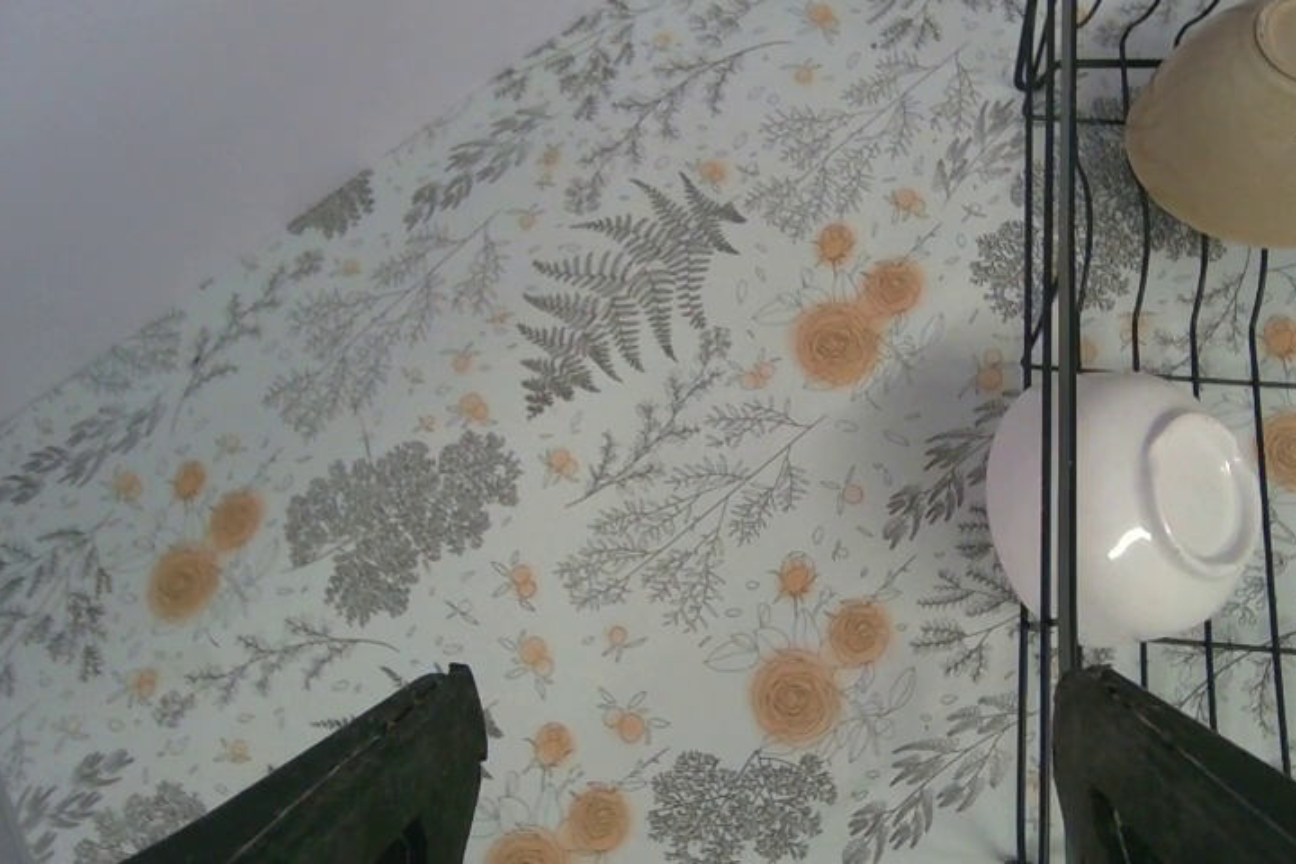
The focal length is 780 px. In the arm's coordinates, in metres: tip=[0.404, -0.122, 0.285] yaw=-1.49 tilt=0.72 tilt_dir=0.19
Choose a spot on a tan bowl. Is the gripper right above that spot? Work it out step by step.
Tan bowl: at (1277, 108)
Where the gripper would land: (824, 670)
Offset right in the picture ≈ 0.191 m
Offset up in the picture ≈ 0.215 m
Picture right, in the arm's axes = (cos(yaw), sin(yaw)) = (cos(-1.49), sin(-1.49)) = (0.081, -0.997)
Picture up, in the arm's axes = (-sin(yaw), cos(yaw)) = (0.997, 0.081)
Move = offset right * picture right + offset up * picture up = 0.191 * (0.081, -0.997) + 0.215 * (0.997, 0.081) = (0.230, -0.173) m
New position = tip + move = (0.404, -0.122) + (0.230, -0.173) = (0.634, -0.295) m
Distance to move = sqrt(0.230^2 + (-0.173)^2) = 0.288 m
Lined up (within 0.02 m)? 0.288 >= 0.02, so no
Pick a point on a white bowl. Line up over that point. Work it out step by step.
White bowl: at (1167, 485)
Where the gripper would land: (824, 670)
Offset right in the picture ≈ 0.124 m
Offset up in the picture ≈ 0.062 m
Picture right, in the arm's axes = (cos(yaw), sin(yaw)) = (cos(-1.49), sin(-1.49)) = (0.081, -0.997)
Picture up, in the arm's axes = (-sin(yaw), cos(yaw)) = (0.997, 0.081)
Move = offset right * picture right + offset up * picture up = 0.124 * (0.081, -0.997) + 0.062 * (0.997, 0.081) = (0.072, -0.119) m
New position = tip + move = (0.404, -0.122) + (0.072, -0.119) = (0.476, -0.241) m
Distance to move = sqrt(0.072^2 + (-0.119)^2) = 0.139 m
Lined up already (within 0.02 m)? 0.139 >= 0.02, so no
